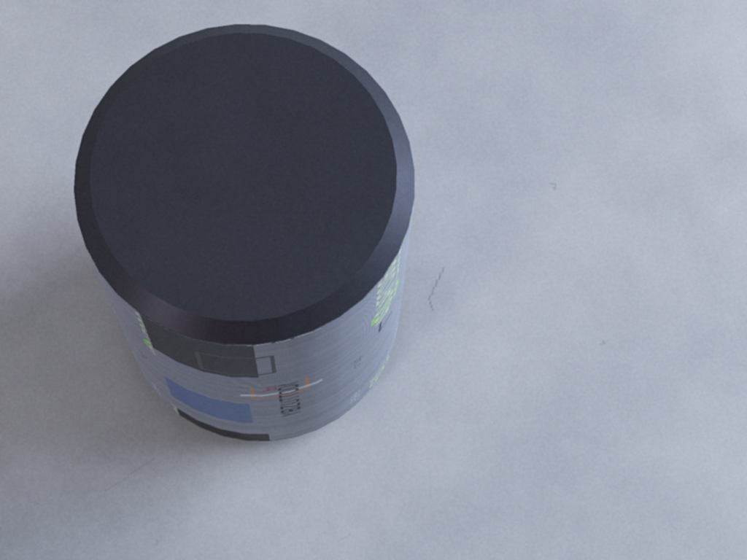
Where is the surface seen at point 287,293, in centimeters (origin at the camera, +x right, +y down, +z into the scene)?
(-1.8, 0.3, 37.2)

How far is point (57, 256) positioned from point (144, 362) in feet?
0.213

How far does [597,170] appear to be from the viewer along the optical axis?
499mm

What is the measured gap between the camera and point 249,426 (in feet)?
1.484

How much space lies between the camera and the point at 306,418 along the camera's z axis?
454 mm

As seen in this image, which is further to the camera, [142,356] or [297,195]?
[142,356]

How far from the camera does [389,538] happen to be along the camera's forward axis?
1.535ft

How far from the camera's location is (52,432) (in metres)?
0.474

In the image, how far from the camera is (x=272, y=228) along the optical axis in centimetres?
37.6

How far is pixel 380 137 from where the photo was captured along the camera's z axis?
0.383 meters

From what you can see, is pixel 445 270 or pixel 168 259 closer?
pixel 168 259

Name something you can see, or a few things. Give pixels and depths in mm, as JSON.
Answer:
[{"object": "can", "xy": [250, 226], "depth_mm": 376}]

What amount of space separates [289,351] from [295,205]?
0.032m

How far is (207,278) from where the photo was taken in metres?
0.373

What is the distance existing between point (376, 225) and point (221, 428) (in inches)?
4.15

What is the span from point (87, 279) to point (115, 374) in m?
0.028

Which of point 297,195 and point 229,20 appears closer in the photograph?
point 297,195

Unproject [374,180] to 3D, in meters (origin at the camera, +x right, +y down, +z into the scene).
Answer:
(0.000, -0.021, 0.380)
